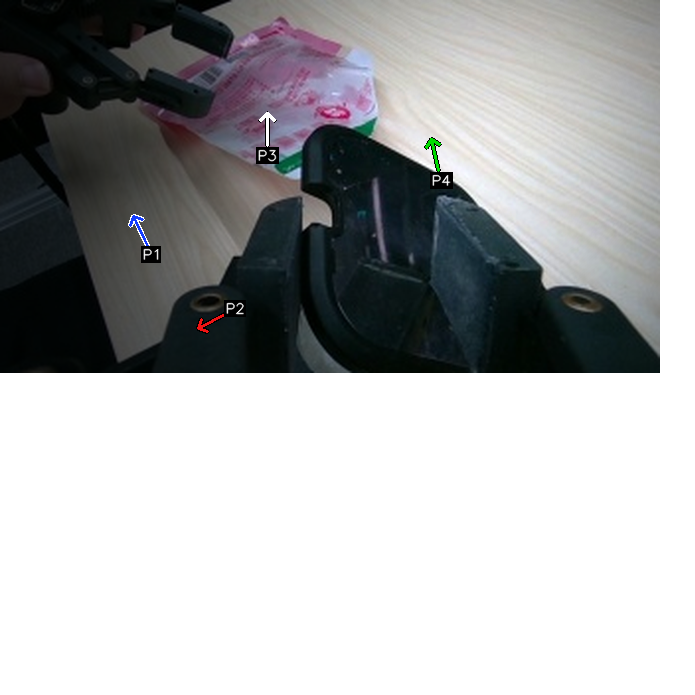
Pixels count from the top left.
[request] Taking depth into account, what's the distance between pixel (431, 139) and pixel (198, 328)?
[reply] 27.0 centimetres
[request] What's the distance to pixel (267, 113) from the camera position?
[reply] 31.1 centimetres
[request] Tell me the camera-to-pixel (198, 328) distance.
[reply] 6.2 centimetres
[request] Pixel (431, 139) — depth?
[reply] 31.0 centimetres
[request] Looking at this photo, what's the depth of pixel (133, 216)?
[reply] 29.5 centimetres
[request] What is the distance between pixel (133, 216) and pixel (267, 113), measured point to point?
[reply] 11.8 centimetres
